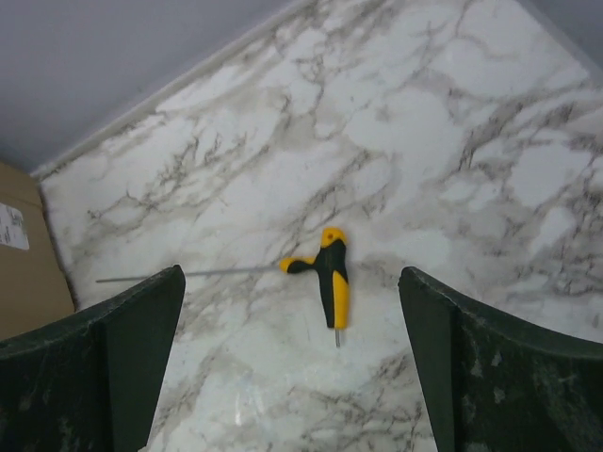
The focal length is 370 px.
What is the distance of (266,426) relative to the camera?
278mm

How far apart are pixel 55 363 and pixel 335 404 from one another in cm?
22.9

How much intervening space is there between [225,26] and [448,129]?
26.0cm

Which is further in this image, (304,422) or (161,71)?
(161,71)

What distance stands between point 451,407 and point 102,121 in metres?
0.47

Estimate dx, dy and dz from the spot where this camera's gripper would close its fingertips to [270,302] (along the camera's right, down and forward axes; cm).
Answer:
(-2.2, 4.1, 15.4)

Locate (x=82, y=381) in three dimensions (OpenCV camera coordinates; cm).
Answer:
(-5.0, 3.5, 8.3)

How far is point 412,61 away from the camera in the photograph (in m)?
0.32

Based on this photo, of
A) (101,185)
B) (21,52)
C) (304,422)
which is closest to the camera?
(304,422)

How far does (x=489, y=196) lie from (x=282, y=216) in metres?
0.17

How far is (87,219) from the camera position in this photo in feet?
1.31

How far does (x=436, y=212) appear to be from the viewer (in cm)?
28.1

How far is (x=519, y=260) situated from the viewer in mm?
254

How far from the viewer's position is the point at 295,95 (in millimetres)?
353

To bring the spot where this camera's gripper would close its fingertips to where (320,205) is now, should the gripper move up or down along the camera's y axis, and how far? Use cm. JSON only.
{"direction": "up", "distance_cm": 3.9}

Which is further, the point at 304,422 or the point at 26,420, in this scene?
the point at 304,422

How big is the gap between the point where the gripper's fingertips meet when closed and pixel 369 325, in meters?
0.15

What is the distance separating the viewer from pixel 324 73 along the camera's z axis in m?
0.35

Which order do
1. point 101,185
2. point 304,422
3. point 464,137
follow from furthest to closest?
point 101,185, point 464,137, point 304,422

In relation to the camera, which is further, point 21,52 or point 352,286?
point 21,52

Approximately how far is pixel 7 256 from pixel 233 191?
20.9cm

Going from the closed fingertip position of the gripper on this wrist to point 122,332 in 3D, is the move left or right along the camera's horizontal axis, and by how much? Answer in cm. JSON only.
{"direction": "left", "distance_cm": 4.4}

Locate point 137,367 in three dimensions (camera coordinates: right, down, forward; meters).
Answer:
(-0.050, 0.041, 0.109)

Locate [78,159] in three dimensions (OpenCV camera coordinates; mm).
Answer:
(-266, -81, 430)

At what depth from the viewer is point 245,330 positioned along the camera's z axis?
0.30 metres

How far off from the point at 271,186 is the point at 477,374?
270 millimetres

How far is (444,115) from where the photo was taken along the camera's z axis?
0.984 feet
